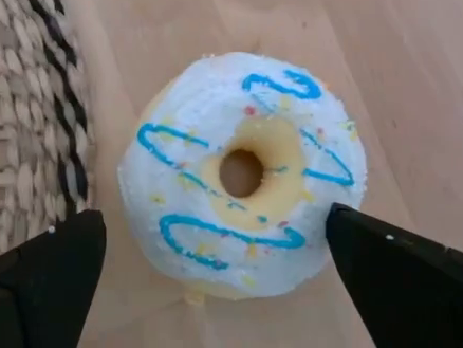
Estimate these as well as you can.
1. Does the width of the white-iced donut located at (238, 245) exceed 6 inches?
No
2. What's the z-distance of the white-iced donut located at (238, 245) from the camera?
3.8 inches, roughly.
